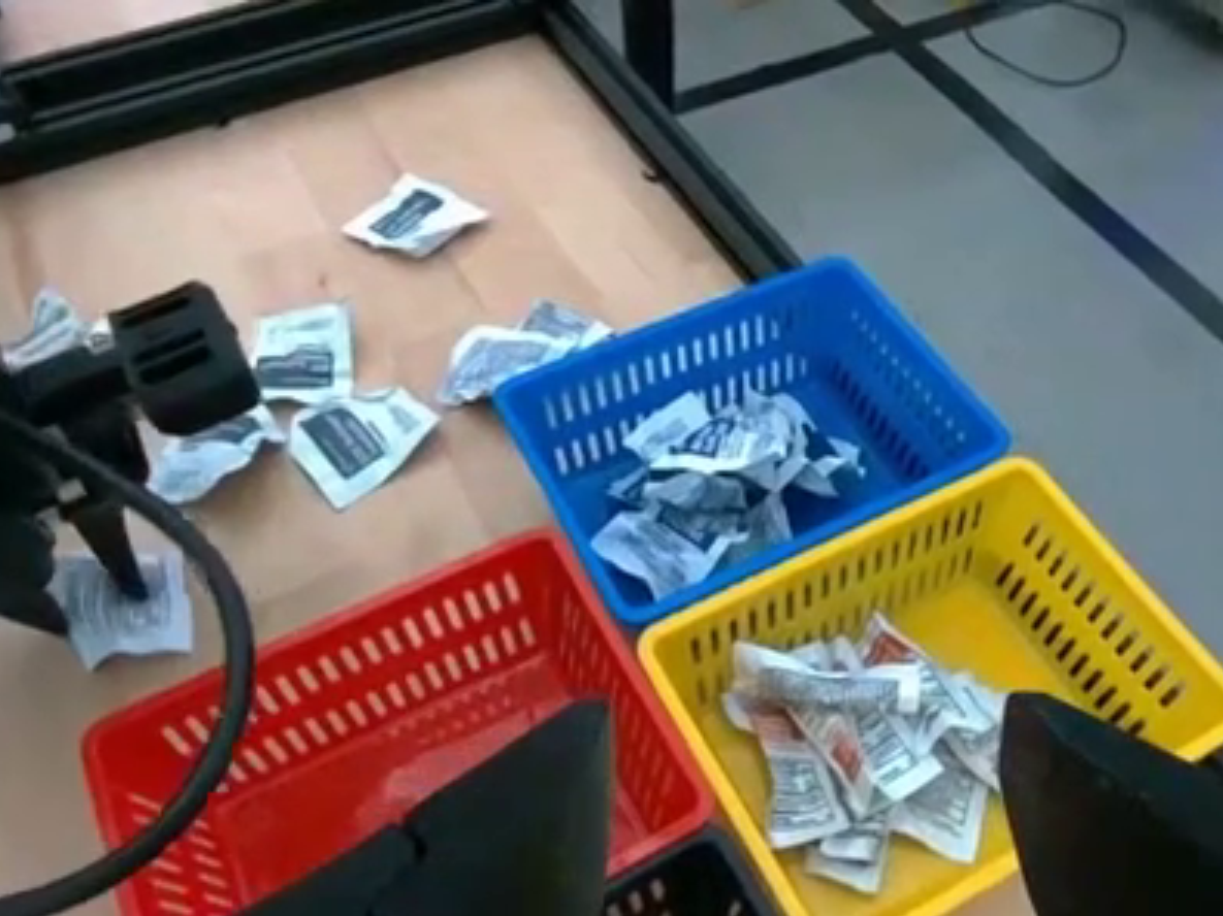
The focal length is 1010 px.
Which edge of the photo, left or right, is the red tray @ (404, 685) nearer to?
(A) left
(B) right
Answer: A
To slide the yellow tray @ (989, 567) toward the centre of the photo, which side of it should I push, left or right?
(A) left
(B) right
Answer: B
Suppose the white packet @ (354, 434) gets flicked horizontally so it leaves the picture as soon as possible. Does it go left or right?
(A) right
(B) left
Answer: B
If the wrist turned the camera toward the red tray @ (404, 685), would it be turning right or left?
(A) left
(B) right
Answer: A
